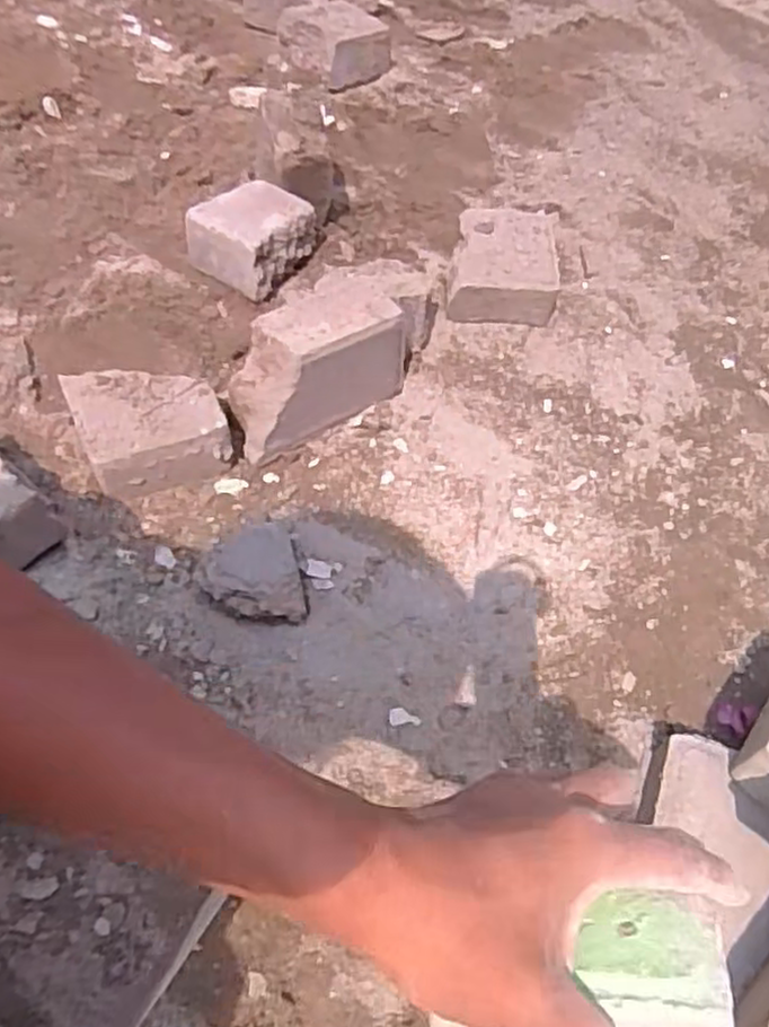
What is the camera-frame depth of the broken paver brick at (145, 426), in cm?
65.7
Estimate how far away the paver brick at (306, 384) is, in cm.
68.3
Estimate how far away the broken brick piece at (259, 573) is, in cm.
58.6
